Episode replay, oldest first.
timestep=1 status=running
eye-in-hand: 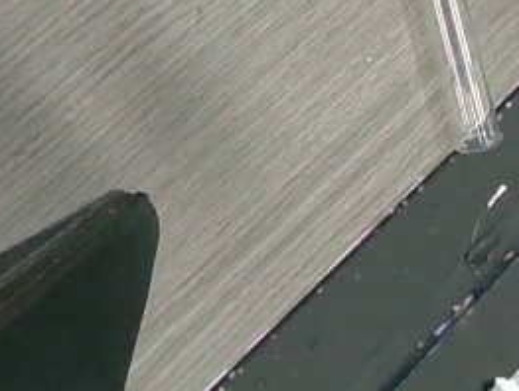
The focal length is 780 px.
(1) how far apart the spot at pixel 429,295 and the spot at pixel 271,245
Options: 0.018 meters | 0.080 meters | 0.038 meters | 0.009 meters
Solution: 0.080 meters
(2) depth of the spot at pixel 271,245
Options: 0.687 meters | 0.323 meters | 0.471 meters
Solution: 0.323 meters
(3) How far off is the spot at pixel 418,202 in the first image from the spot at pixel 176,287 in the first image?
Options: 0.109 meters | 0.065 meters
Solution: 0.109 meters
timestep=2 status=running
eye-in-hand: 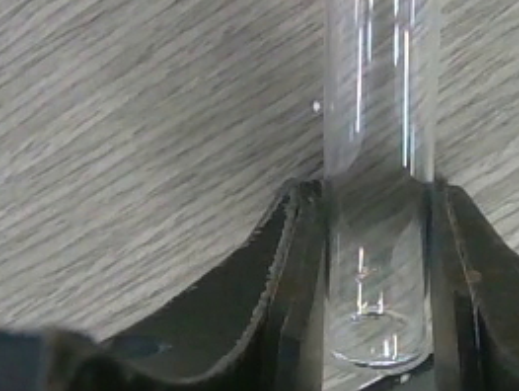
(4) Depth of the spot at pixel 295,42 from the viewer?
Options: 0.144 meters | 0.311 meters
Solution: 0.144 meters
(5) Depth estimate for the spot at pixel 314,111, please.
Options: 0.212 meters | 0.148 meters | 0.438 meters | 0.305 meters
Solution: 0.148 meters
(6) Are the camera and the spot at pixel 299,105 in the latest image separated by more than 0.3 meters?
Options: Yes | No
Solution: No
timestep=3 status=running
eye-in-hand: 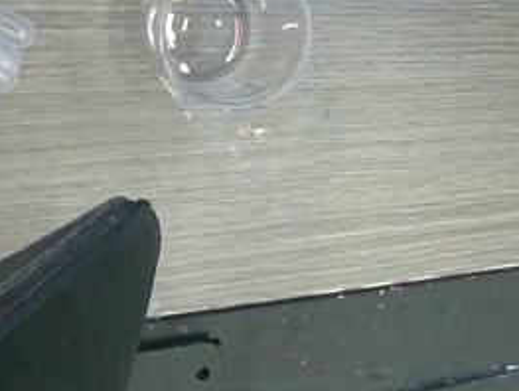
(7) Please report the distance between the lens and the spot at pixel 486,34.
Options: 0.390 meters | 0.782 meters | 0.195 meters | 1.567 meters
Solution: 0.390 meters
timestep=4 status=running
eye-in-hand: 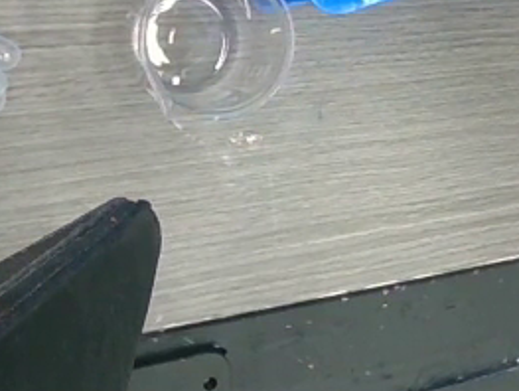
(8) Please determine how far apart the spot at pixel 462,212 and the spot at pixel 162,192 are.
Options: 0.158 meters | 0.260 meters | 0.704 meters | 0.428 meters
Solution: 0.158 meters
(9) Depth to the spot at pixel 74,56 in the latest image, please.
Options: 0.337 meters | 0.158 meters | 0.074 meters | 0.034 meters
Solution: 0.337 meters
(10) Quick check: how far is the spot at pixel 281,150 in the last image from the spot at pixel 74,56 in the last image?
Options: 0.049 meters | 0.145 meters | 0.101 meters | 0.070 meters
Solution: 0.101 meters
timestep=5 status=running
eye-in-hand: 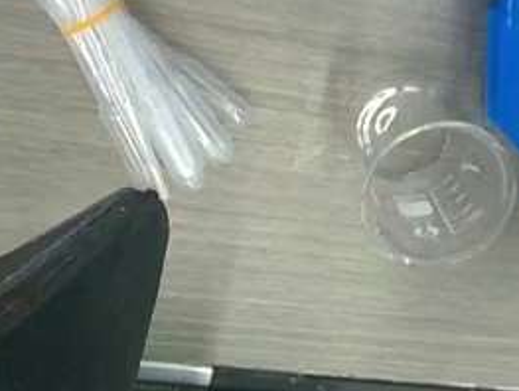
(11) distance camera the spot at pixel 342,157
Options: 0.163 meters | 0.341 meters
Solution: 0.341 meters
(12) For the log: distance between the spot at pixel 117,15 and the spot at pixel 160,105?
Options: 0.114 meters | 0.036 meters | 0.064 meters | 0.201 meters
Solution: 0.036 meters
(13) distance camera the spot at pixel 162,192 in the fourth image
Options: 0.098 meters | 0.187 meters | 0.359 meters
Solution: 0.359 meters
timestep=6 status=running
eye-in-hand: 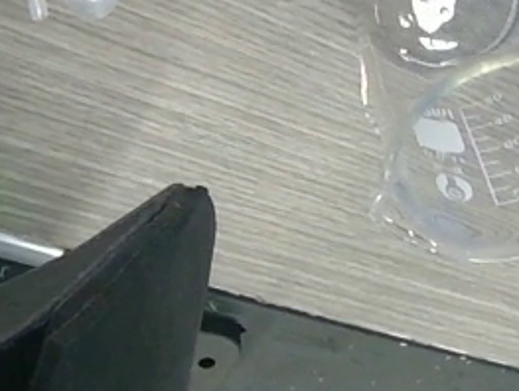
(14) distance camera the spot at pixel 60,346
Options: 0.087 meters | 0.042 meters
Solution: 0.087 meters
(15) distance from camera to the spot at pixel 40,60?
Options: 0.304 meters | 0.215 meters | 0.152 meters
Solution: 0.215 meters
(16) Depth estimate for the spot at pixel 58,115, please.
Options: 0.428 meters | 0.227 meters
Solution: 0.227 meters
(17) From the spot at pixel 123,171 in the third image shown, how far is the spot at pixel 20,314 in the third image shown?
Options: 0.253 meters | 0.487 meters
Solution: 0.253 meters
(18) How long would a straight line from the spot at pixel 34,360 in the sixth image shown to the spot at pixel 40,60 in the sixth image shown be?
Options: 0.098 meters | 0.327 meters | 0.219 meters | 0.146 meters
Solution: 0.146 meters
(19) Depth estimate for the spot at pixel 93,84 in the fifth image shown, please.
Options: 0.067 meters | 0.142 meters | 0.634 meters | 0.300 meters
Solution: 0.300 meters
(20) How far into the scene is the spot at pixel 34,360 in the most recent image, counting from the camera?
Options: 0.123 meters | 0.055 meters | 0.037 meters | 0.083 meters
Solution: 0.083 meters
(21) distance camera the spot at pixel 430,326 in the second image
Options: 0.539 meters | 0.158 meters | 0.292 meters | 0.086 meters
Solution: 0.158 meters
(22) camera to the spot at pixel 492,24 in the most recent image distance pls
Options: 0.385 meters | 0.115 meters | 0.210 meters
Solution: 0.210 meters
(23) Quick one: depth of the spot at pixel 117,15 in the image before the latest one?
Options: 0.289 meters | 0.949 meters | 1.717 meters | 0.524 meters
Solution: 0.289 meters
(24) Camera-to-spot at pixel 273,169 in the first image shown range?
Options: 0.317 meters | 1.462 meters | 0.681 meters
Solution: 0.317 meters
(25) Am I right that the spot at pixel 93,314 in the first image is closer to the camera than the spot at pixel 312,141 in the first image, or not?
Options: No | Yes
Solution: Yes
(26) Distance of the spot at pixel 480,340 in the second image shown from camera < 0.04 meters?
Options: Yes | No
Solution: No
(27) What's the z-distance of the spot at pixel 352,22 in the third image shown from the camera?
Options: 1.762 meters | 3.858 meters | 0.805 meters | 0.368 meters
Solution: 0.368 meters
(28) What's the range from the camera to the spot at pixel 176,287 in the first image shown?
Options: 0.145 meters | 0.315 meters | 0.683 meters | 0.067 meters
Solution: 0.315 meters
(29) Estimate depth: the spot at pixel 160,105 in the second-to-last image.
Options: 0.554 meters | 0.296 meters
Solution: 0.296 meters
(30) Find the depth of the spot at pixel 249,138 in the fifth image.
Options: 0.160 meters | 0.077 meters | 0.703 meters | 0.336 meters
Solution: 0.336 meters
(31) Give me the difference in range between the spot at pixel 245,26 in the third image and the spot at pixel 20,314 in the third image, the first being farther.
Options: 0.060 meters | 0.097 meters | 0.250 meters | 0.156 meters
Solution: 0.250 meters
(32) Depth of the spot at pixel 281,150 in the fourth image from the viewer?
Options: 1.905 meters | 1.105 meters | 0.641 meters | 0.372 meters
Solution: 0.372 meters
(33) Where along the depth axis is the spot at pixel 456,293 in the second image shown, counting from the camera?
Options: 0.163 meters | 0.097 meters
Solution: 0.097 meters
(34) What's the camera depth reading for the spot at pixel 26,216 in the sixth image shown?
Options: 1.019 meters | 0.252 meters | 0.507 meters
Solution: 0.252 meters
